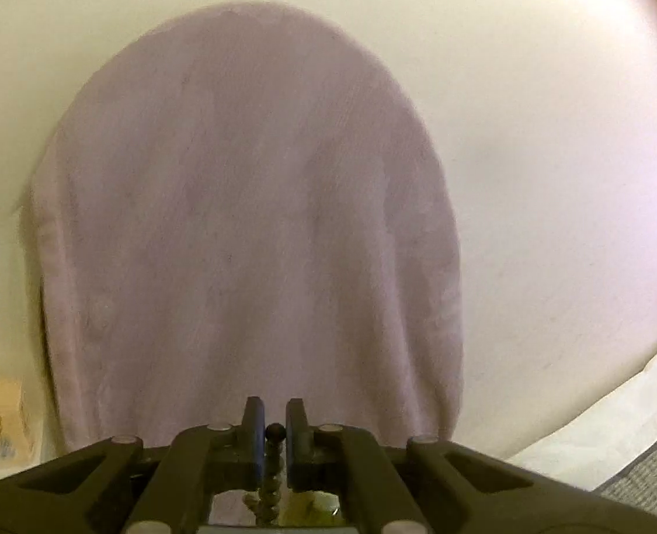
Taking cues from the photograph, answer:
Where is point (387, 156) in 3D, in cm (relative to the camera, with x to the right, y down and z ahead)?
(5.5, -10.2, 39.3)

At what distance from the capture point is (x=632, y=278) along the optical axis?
91.6 cm

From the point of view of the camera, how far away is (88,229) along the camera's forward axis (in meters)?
0.26

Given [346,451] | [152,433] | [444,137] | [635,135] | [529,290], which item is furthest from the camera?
[635,135]

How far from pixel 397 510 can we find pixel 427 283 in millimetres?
377

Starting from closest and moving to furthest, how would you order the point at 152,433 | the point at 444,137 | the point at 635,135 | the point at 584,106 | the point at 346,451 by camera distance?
the point at 346,451, the point at 152,433, the point at 444,137, the point at 584,106, the point at 635,135

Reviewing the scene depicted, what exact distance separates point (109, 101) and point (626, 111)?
1.08m

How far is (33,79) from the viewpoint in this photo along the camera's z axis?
242 millimetres

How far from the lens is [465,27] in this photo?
0.48 meters

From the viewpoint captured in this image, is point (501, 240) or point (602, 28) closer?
point (501, 240)

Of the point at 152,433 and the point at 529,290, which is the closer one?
the point at 152,433

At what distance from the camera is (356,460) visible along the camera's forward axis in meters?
0.08

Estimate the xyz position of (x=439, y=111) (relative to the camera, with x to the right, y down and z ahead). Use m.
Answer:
(0.130, -0.179, 0.471)

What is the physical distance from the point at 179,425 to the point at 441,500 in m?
0.28

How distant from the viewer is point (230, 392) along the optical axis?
1.063 feet

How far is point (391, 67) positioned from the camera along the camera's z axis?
42.3cm

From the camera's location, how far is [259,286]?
0.33 metres

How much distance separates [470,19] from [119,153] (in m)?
0.47

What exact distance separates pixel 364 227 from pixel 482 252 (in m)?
0.23

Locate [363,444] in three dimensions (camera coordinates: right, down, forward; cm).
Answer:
(0.8, 3.9, 9.1)

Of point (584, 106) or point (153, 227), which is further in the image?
point (584, 106)

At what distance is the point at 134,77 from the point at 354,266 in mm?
235

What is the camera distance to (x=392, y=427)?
0.42 m
